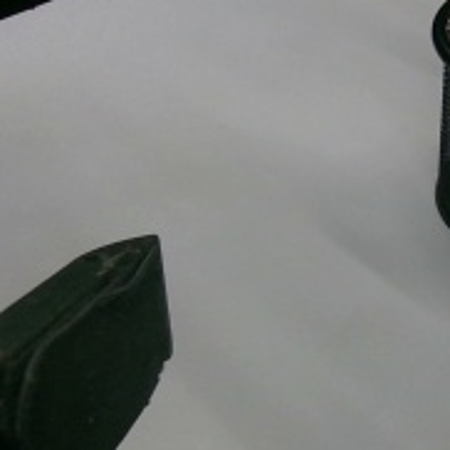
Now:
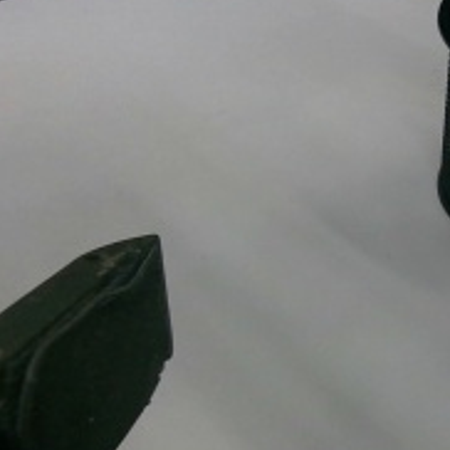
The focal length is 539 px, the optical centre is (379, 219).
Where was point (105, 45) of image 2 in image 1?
[105, 62]
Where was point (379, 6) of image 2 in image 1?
[375, 19]
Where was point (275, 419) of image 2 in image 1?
[277, 430]
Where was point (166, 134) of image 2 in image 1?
[166, 149]
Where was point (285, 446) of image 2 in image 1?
out of view
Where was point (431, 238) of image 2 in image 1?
[430, 248]
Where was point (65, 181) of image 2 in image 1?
[67, 197]
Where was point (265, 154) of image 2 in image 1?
[264, 167]
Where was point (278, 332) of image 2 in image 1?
[279, 344]
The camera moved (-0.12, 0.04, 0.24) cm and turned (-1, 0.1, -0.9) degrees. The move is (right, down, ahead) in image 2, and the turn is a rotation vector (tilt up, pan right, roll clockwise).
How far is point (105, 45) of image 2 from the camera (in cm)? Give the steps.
Same point in image 1: (105, 62)
Lens distortion: small
With the camera's turn undone = (105, 62) rotated by (1, -0.1, 0.9) degrees = (105, 47)
Shift in y = 47 − 45 = 2 px, too small to triangulate
Estimated depth ≈ 38.1 cm
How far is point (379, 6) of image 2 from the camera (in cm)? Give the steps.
Same point in image 1: (375, 19)
Lens distortion: small
With the camera's turn undone = (375, 19) rotated by (1, -0.1, 0.9) degrees = (377, 8)
Shift in x = 377 − 379 = -2 px, too small to triangulate
Estimated depth ≈ 40.5 cm
